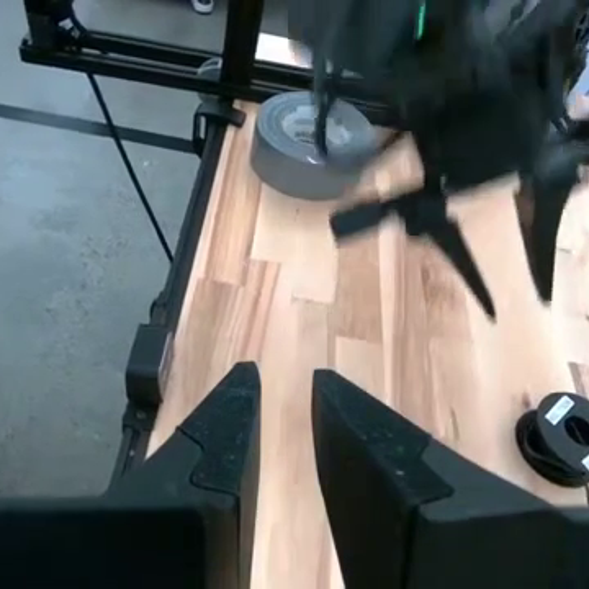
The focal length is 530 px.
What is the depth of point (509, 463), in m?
0.42
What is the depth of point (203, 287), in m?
0.50
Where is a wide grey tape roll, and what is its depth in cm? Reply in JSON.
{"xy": [288, 164], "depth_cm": 56.3}
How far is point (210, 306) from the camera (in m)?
0.48
